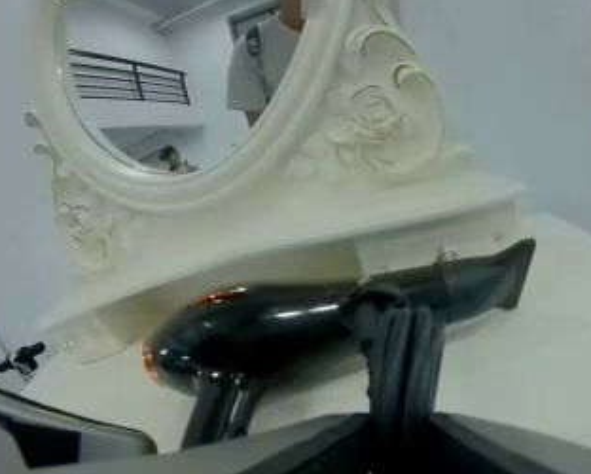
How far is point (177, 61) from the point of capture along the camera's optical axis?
446.9 centimetres

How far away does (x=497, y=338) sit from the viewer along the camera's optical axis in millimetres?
167

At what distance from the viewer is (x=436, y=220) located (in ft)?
0.771

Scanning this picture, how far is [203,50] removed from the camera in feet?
14.240

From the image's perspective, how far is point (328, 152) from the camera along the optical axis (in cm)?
36.2

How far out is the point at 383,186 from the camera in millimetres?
355

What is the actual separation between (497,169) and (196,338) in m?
0.401

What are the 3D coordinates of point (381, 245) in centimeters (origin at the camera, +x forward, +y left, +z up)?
(26.2, -8.0, -0.7)

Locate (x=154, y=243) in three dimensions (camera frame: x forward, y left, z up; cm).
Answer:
(45.6, 21.8, -0.7)

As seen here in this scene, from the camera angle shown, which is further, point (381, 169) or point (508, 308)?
point (381, 169)

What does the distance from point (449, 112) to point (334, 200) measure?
0.189 metres

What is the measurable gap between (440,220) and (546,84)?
307 mm

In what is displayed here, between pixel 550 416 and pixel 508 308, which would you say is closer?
pixel 550 416

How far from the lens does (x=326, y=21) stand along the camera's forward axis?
1.004 ft

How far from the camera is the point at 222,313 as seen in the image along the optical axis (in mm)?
189

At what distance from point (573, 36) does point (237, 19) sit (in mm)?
4919

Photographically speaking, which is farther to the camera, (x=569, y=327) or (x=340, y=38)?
(x=340, y=38)

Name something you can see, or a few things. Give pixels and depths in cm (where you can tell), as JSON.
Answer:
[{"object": "black power cord", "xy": [396, 387]}, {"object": "hair dryer", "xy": [305, 311], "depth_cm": 18.0}]
